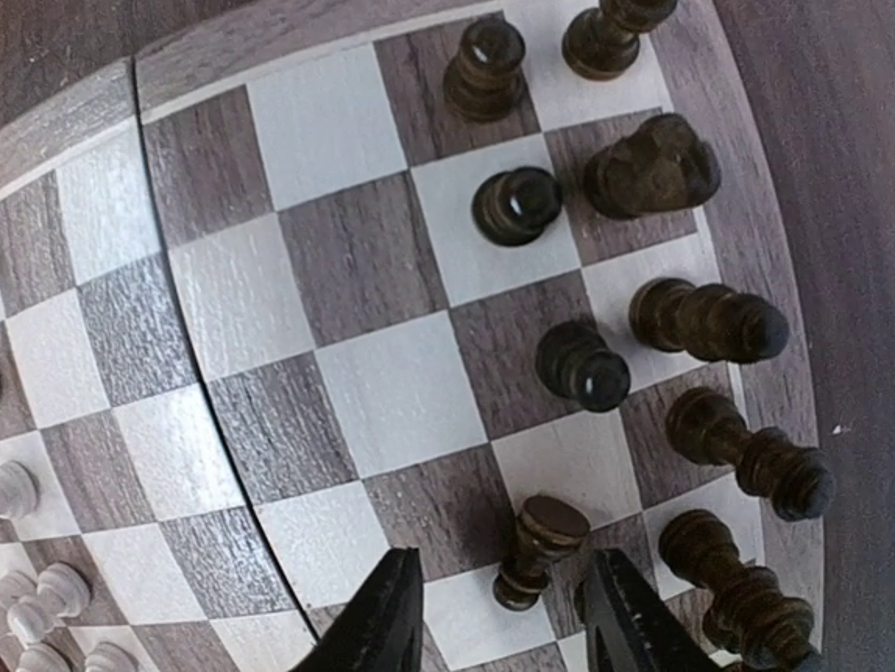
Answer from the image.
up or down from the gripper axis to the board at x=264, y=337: up
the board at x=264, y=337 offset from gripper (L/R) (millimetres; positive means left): 51
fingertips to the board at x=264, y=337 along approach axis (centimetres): 3.1
